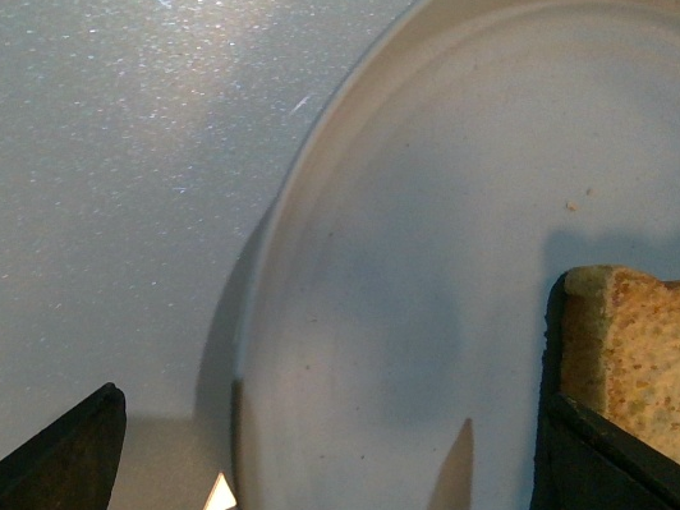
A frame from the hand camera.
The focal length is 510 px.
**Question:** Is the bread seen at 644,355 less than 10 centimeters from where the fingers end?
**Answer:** Yep.

